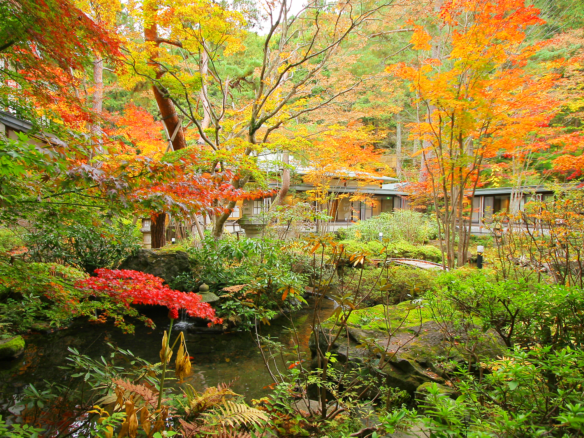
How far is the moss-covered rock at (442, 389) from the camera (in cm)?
291.0
